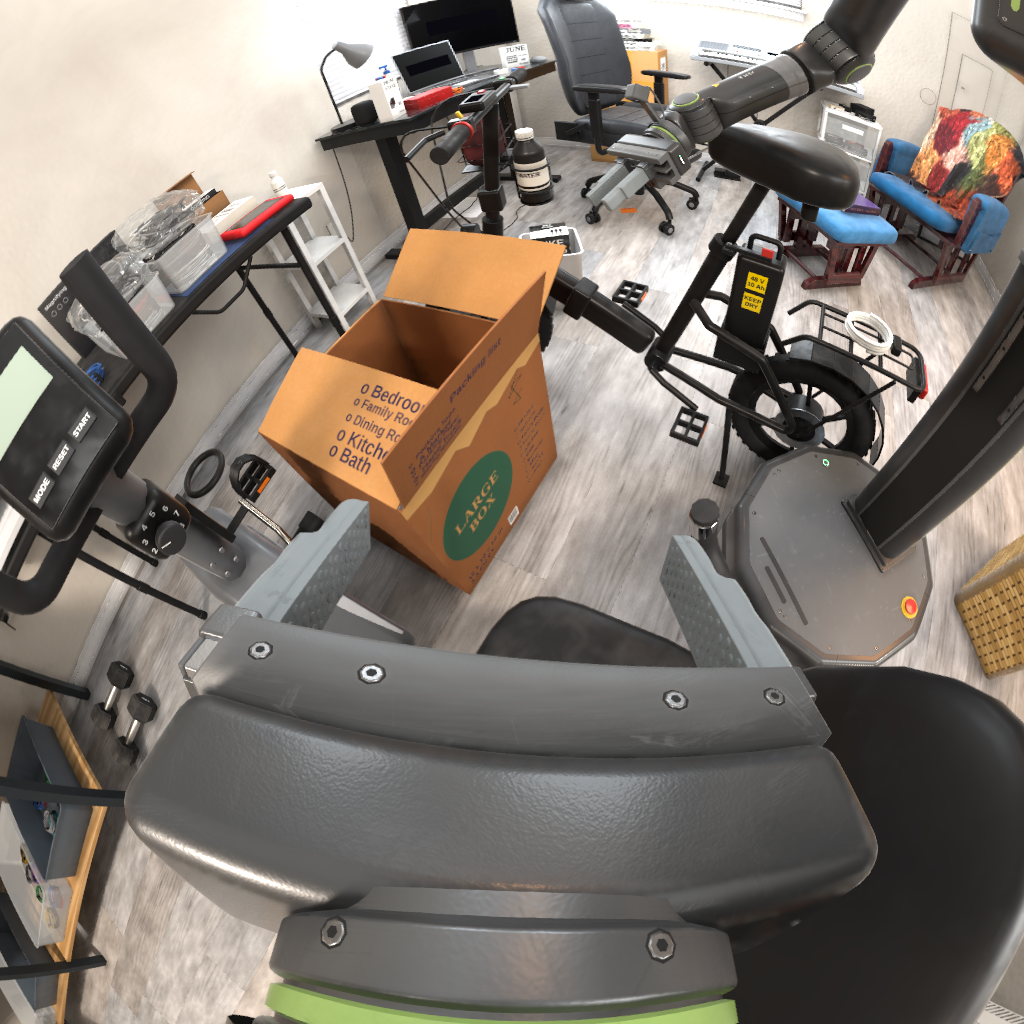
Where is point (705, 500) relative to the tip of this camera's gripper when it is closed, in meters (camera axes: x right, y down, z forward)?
(0.205, -0.023, 0.292)

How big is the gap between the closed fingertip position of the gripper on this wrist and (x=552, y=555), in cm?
98.8

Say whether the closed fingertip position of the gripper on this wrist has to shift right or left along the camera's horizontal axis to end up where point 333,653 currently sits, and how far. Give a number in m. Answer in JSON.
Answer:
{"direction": "left", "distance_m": 0.033}

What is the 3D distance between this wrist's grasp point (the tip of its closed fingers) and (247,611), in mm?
98

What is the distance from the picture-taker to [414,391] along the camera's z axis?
2.492 feet

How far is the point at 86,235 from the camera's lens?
770mm

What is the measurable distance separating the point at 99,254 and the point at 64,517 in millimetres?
1229

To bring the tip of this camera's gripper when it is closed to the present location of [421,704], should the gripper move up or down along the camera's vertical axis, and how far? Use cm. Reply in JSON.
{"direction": "down", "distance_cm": 1.8}

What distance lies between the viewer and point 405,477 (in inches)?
25.95

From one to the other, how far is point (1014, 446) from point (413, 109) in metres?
1.98

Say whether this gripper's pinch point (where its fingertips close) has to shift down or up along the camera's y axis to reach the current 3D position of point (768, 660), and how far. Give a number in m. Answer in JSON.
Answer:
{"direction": "down", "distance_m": 0.026}

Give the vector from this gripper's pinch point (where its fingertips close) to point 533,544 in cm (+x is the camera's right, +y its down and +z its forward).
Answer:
(5.3, 7.3, 100.1)

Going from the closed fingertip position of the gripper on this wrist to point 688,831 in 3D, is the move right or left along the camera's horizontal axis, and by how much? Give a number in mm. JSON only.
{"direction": "right", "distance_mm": 20}

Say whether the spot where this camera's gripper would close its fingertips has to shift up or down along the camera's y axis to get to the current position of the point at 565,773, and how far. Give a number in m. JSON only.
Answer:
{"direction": "down", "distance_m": 0.024}

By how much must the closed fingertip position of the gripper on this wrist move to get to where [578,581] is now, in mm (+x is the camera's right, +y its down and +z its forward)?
(161, 160, 935)

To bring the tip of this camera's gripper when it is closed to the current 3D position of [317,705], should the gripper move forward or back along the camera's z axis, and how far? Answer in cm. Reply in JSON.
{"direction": "back", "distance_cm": 10.4}

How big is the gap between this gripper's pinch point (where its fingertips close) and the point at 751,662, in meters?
0.09

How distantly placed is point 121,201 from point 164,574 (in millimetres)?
1349

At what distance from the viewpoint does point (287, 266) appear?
42.77 inches

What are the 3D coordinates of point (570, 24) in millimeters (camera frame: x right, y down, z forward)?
(248, -2070, 1102)
